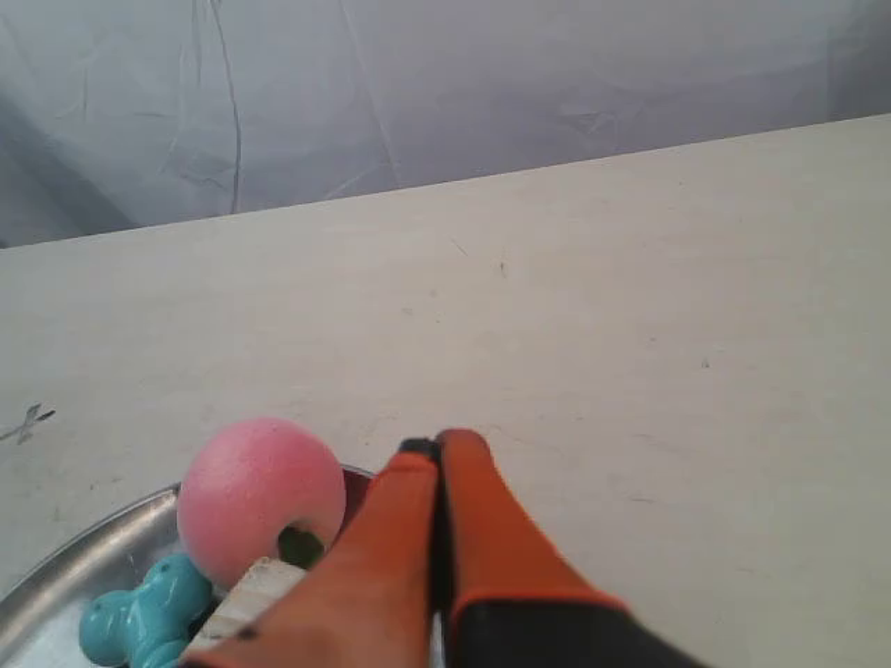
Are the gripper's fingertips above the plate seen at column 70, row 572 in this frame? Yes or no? Yes
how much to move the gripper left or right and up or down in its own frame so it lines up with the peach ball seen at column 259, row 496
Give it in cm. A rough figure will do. Left: 8 centimetres and down: 11 centimetres
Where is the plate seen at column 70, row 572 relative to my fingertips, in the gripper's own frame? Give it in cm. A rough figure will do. Left: 19 centimetres, down: 19 centimetres and forward: 19 centimetres
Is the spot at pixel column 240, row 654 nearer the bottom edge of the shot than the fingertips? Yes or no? Yes
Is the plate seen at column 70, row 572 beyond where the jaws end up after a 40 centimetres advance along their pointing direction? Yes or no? No
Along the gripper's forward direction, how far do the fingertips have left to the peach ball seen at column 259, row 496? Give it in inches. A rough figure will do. 6 inches
